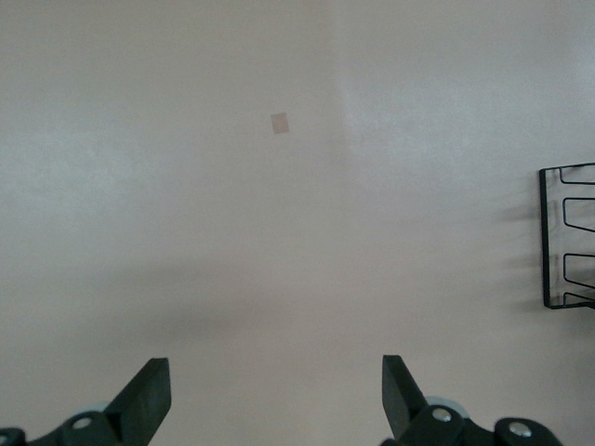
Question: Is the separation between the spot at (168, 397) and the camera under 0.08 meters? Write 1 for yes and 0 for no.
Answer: 0

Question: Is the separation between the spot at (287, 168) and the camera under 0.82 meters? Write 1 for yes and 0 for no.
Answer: 1

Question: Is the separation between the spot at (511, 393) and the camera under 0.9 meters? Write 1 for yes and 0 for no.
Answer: 1

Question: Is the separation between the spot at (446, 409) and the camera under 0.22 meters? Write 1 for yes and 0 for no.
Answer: 1

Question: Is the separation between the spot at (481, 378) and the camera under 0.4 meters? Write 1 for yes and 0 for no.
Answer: 0

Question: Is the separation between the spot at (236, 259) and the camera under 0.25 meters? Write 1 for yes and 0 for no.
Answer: 0

